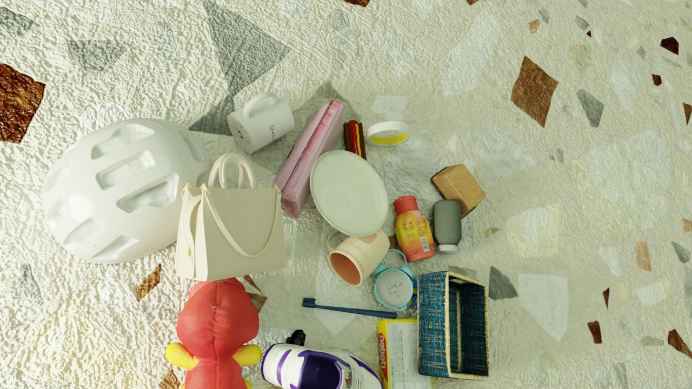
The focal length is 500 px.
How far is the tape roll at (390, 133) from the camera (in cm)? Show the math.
Opposite edges: (366, 133), (408, 133)
Actual span ≈ 8.8 cm
Span in the image = 408 - 366 = 42 px
Depth = focal length * actual span / span in the image = 500 * 8.8 / 42 = 104.8 cm
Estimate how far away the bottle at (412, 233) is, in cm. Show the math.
Opposite edges: (403, 195), (420, 260)
Actual span ≈ 13.7 cm
Span in the image = sqrt((420 - 403)^2 + (260 - 195)^2) = 67 px
Depth = focal length * actual span / span in the image = 500 * 13.7 / 67 = 102.2 cm
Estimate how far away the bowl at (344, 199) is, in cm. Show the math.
Opposite edges: (350, 151), (350, 236)
Actual span ≈ 16.2 cm
Span in the image = 236 - 151 = 85 px
Depth = focal length * actual span / span in the image = 500 * 16.2 / 85 = 95.3 cm
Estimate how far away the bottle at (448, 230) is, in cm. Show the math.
Opposite edges: (446, 199), (447, 254)
Actual span ≈ 11.5 cm
Span in the image = sqrt((447 - 446)^2 + (254 - 199)^2) = 55 px
Depth = focal length * actual span / span in the image = 500 * 11.5 / 55 = 104.5 cm
